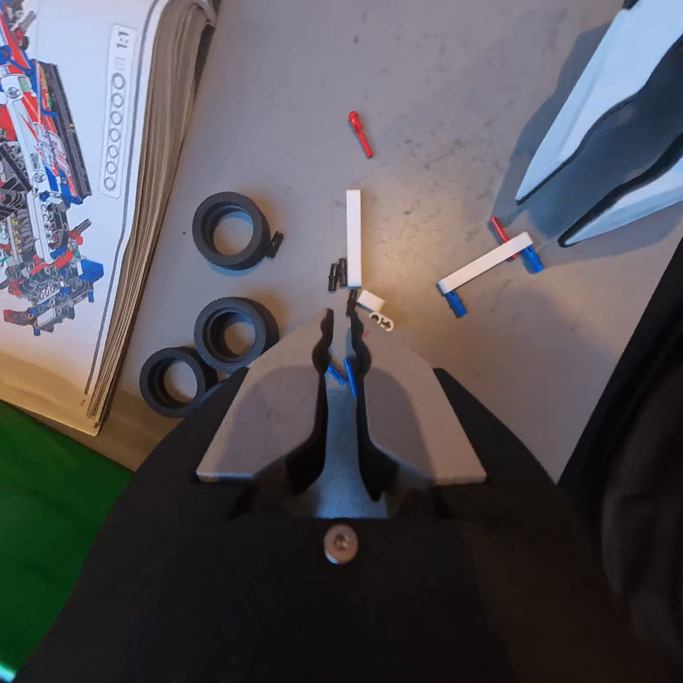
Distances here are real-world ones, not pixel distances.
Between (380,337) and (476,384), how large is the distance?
9.6cm

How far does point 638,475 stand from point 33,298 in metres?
0.43

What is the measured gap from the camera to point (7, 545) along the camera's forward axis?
0.395ft

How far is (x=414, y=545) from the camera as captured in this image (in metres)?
0.05

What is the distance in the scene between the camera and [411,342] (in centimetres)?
17.6

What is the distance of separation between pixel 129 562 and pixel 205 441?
2.5 cm

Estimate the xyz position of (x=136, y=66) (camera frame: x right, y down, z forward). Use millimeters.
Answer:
(-102, -137, 146)

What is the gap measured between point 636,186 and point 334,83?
16.1cm

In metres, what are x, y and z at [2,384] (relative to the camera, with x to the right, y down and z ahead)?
(-0.218, 0.028, 0.190)

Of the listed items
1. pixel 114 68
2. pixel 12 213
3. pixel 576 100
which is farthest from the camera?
pixel 12 213

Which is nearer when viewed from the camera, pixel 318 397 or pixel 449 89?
pixel 318 397

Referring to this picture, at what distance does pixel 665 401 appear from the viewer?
8.55 inches

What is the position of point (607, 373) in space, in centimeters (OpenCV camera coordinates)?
(15.4, 1.8, 16.7)

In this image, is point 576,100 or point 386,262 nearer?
point 576,100

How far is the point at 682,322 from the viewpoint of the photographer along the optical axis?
0.765 feet

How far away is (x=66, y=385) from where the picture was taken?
182mm

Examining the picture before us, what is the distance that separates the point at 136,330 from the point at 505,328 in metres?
0.23

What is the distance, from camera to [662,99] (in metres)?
0.16

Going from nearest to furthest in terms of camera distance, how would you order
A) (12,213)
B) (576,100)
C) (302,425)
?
(302,425) < (576,100) < (12,213)

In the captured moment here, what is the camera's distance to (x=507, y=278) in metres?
0.17

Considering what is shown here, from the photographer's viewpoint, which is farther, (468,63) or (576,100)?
(468,63)

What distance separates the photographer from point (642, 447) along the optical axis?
0.724 feet

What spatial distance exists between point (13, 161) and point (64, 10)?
8.2 cm
